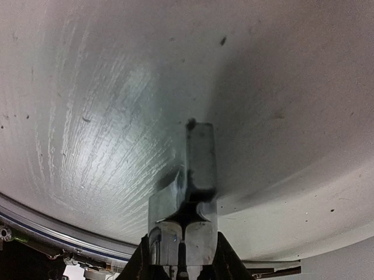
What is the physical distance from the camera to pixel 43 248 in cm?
38.7

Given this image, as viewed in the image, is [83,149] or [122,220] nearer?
[83,149]

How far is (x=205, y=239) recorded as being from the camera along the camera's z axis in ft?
0.231

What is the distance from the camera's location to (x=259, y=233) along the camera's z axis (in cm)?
13.3

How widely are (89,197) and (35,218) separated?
5.12 inches

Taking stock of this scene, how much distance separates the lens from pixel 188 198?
67 mm

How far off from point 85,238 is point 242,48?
0.228 metres

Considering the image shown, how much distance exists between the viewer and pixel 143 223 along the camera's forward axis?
0.416ft

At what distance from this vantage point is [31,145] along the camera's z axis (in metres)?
0.066

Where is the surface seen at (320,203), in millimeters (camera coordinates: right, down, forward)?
(75, 35, 89)

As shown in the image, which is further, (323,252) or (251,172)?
(323,252)

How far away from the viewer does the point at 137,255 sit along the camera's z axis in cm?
7.1

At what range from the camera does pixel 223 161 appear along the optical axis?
63mm

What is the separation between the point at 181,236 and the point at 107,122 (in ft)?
0.161

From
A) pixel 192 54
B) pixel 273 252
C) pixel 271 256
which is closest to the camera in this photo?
pixel 192 54

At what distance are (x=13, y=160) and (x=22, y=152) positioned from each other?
0.058ft

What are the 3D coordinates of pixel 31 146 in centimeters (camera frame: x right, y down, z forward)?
(-6.3, 0.3, 6.7)
